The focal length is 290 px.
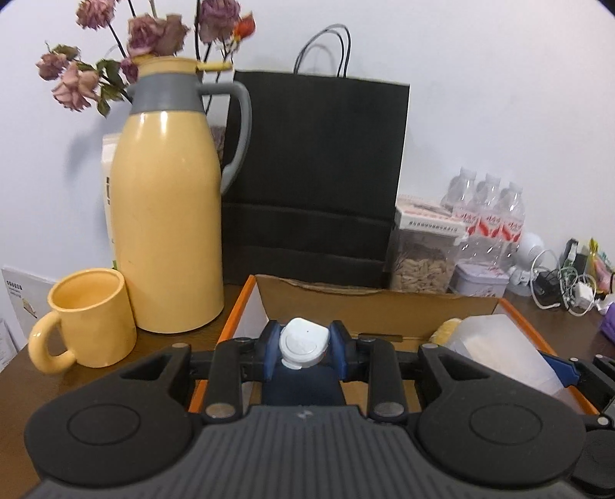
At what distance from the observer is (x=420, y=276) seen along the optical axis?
417 mm

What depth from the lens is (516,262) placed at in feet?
1.644

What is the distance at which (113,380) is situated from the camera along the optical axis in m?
0.062

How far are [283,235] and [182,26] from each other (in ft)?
1.078

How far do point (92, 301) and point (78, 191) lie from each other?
420 millimetres

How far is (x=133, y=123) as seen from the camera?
0.237 m

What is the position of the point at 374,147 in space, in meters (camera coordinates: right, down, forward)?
(0.094, -0.149, 0.364)

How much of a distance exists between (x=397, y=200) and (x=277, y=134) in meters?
0.208

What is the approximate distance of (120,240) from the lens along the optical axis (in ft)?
0.872

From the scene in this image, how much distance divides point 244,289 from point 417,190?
37.7 centimetres

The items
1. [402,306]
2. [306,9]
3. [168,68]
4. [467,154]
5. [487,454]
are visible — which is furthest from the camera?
[467,154]

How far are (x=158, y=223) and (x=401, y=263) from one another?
33.5 centimetres

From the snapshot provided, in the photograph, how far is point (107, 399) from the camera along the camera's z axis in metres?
0.053

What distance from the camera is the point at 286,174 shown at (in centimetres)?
39.1

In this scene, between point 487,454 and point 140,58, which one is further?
point 140,58

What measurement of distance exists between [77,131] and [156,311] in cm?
52.0

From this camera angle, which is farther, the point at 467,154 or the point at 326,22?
the point at 467,154

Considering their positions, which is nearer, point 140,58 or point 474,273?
point 140,58

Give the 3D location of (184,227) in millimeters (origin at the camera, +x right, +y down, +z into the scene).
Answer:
(-125, -30, 278)

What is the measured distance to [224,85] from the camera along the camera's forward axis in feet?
0.848

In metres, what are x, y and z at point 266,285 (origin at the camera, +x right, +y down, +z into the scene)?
(-0.045, 0.032, 0.320)

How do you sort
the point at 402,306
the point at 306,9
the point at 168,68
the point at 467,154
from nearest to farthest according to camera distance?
1. the point at 168,68
2. the point at 402,306
3. the point at 306,9
4. the point at 467,154

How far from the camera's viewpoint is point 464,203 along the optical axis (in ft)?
1.525
